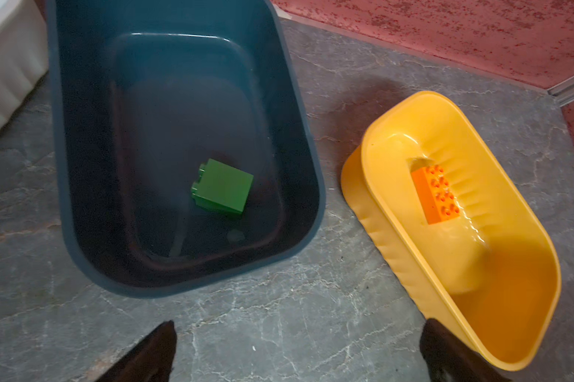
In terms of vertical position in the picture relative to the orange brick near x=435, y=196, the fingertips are further down.
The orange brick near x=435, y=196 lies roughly 261 millimeters from the fingertips.
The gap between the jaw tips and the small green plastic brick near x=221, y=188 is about 135 millimeters.
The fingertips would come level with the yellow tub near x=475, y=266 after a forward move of 175 millimeters.
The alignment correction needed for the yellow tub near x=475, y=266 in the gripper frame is 223 millimeters right and 130 millimeters down.
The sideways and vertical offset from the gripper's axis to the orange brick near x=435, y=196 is 164 millimeters right and 48 millimeters down.
